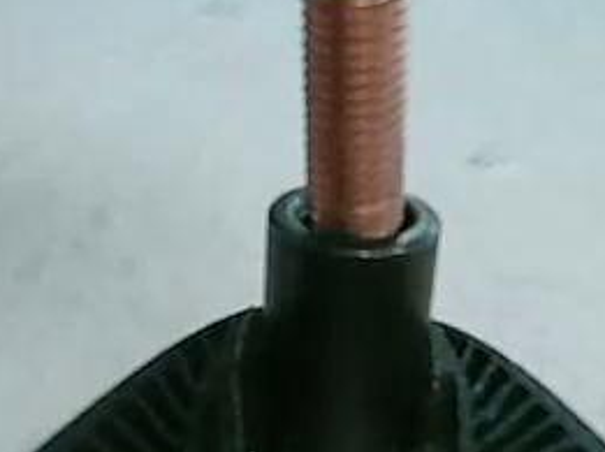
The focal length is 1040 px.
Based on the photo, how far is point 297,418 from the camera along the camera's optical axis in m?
0.128

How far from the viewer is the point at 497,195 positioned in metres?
0.323

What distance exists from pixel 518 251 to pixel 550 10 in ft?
0.494

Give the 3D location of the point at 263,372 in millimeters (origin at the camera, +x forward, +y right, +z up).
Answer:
(128, -5, -18)

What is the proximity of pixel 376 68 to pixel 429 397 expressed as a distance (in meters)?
0.042

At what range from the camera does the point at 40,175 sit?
321mm

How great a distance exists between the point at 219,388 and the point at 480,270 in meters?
0.189

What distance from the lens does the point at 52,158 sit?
326mm

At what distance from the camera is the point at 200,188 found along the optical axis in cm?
31.8

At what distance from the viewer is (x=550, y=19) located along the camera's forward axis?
40.7cm

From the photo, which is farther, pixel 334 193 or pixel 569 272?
pixel 569 272

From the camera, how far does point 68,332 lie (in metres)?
0.275

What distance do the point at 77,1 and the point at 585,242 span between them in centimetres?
21.2

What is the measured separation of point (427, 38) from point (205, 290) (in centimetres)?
15.7

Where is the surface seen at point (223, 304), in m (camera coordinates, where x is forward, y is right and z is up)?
(0.284, -0.021, -0.021)

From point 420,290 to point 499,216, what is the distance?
7.83 inches

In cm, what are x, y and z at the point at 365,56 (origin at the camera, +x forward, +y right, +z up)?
(10.8, 0.7, 1.8)

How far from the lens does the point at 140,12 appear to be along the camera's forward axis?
1.295ft

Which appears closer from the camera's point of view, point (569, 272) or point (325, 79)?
point (325, 79)

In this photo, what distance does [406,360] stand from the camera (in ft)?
0.408
